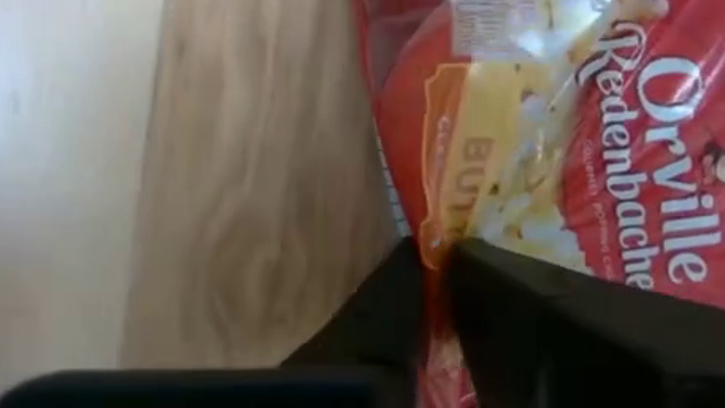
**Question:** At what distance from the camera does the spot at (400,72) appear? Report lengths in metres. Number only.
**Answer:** 0.091

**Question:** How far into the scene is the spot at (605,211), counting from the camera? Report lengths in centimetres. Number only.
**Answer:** 10.3

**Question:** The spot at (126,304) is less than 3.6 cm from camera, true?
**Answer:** Nope

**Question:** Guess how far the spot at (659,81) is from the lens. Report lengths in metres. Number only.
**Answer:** 0.102

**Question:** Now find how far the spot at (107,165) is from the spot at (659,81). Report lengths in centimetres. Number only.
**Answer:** 10.4

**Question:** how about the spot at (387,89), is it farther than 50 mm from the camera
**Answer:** Yep

